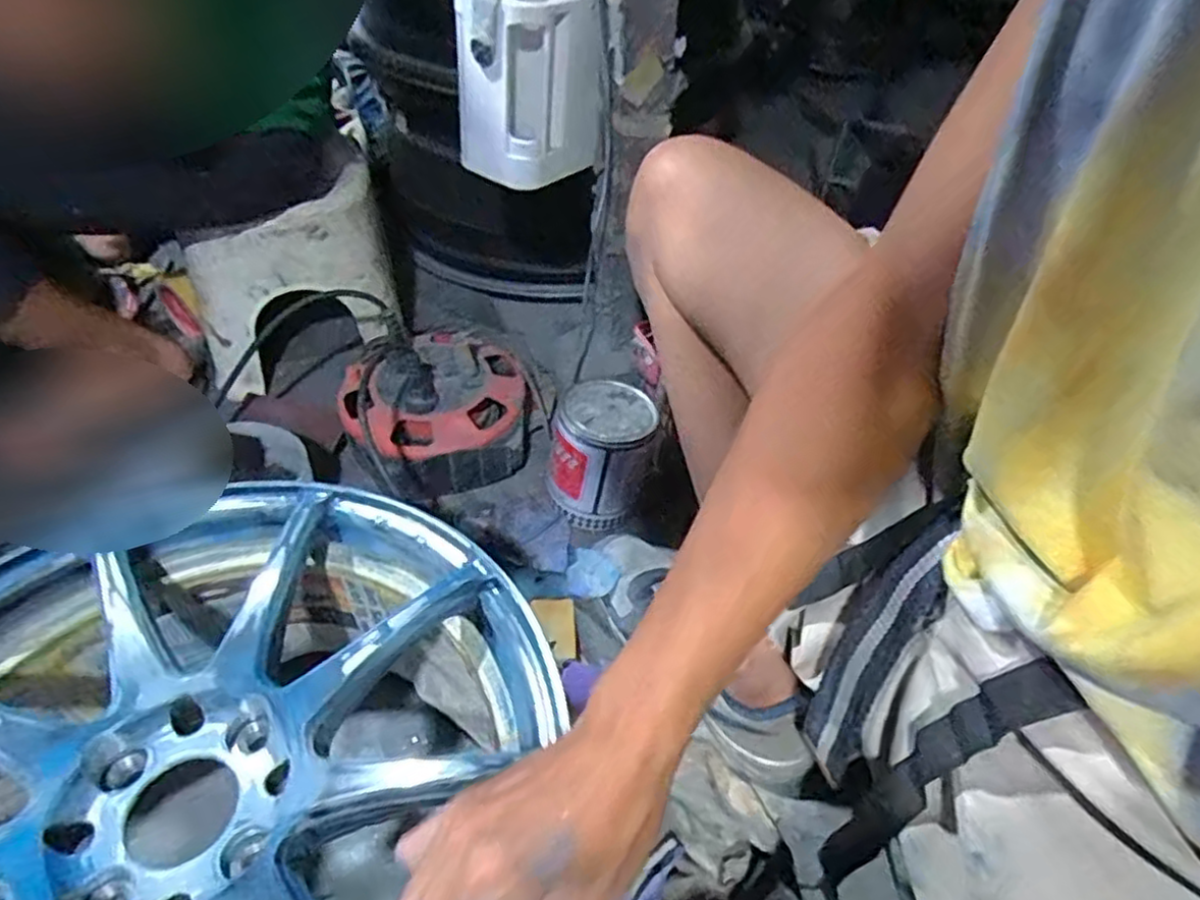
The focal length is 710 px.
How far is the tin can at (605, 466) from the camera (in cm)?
77.6
